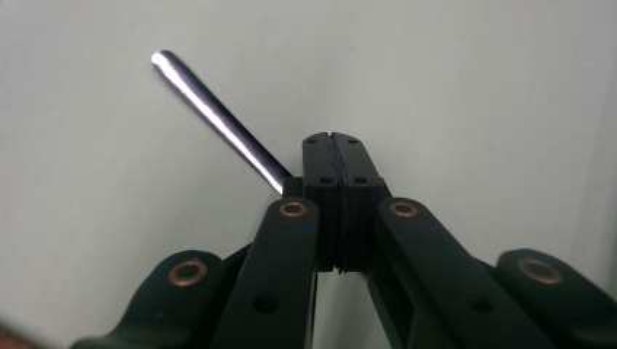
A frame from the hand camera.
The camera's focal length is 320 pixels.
Operator: How far away does the point at <165, 66> sit from the point where this was shot in centimetres?
Robot: ~12.6 centimeters.
Operator: What's the distance to the spoon at <219, 121> from the camera position in centimetres?
Robot: ~11.9 centimeters.
Operator: Determine whether the point at <560, 231> or the point at <90, 45> is closer to the camera.
Robot: The point at <560, 231>.
Operator: What distance is the point at <125, 133> from the camera at in centimetres?
Robot: ~11.9 centimeters.
Operator: need distance the spoon at <219, 121> to the point at <57, 301>
[centimetres]
Robot: ~8.1 centimeters.
Operator: How much distance separates the camera from the point at <505, 247> in centimetres?
Robot: ~10.4 centimeters.
Operator: Give me the depth of the point at <57, 301>. [centimetres]
Robot: ~10.4 centimeters.
